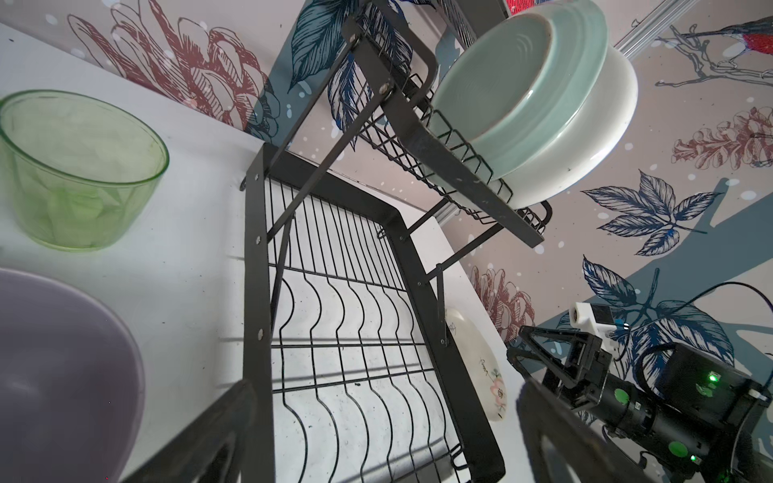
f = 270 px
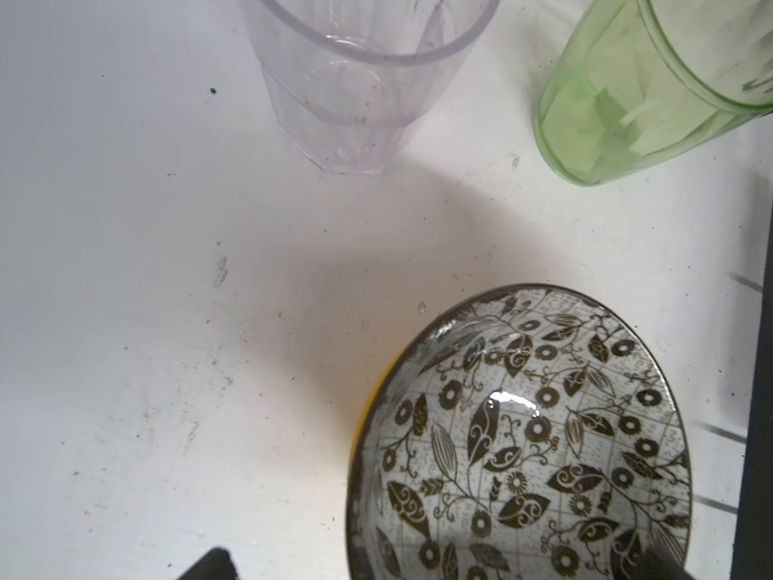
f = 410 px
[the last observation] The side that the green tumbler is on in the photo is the right.
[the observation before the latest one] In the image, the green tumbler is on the left.
